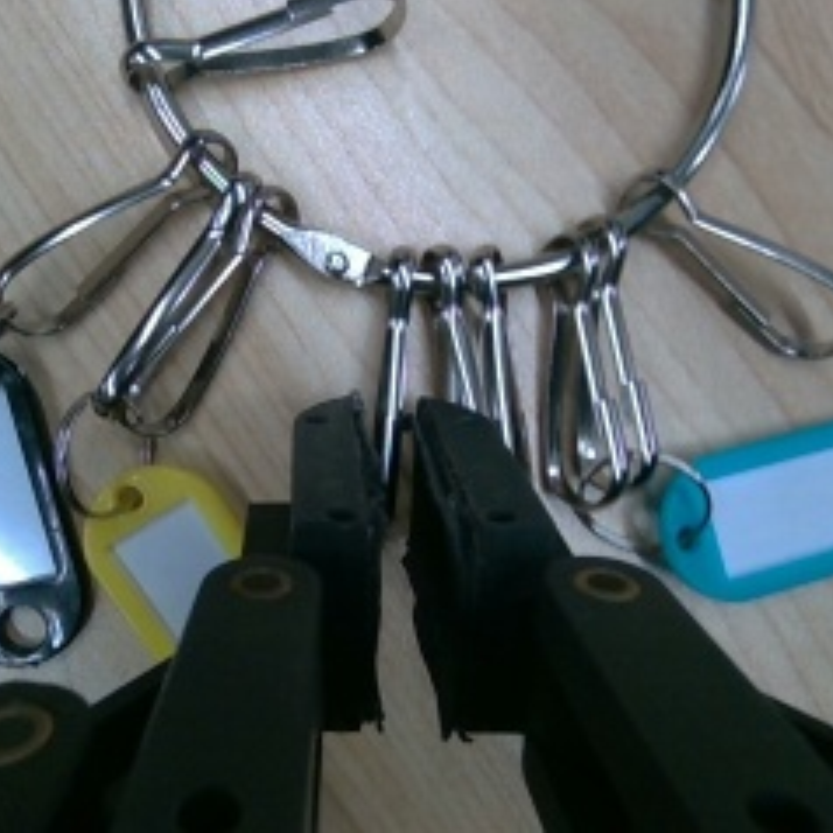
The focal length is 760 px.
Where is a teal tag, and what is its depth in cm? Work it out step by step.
Location: (831, 498)
Edge pixels: (790, 436), (829, 574)
Span in pixels = √((829 - 790)² + (574 - 436)²) = 143 px
True span ≈ 2.1 cm
Distance from the camera = focal length × true span / span in pixels = 760 × 2.1 / 143 = 11.2 cm
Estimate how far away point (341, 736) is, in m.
0.12
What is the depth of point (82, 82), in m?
0.11
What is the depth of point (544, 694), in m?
0.07
